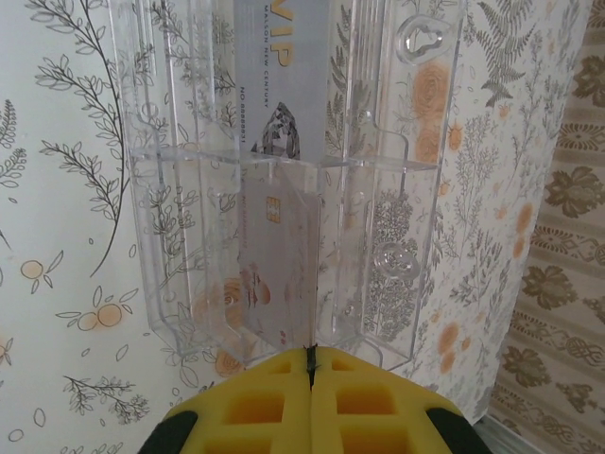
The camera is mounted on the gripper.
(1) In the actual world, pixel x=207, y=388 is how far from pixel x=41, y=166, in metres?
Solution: 0.163 m
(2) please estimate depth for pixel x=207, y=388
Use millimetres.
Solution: 239 mm
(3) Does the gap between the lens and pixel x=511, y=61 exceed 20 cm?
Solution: yes
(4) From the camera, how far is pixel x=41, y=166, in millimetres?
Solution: 152 mm
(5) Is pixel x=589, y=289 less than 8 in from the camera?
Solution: no
